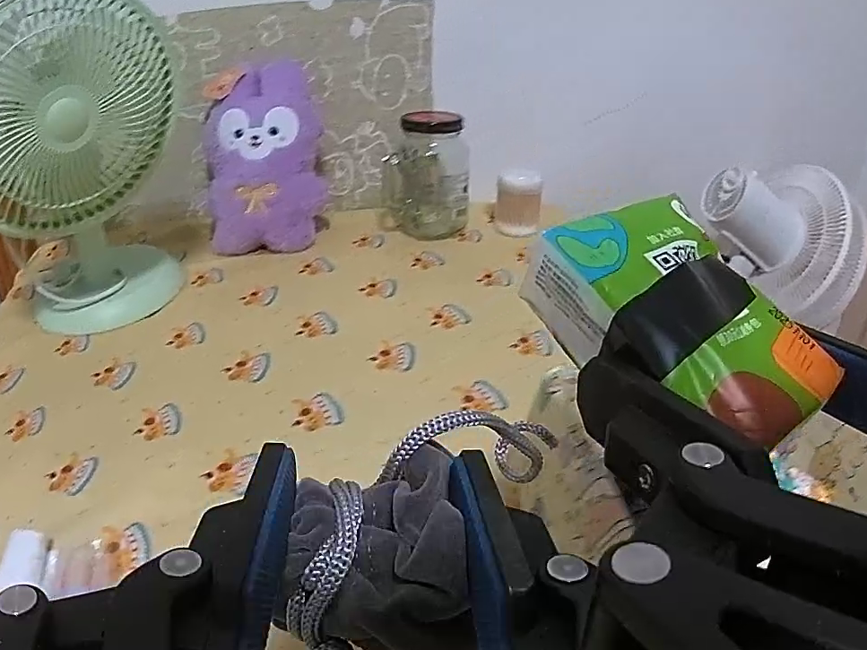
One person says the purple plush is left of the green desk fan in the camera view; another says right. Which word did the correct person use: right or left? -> right
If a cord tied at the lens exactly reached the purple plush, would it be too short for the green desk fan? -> no
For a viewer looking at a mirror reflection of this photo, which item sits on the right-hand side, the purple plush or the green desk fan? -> the green desk fan
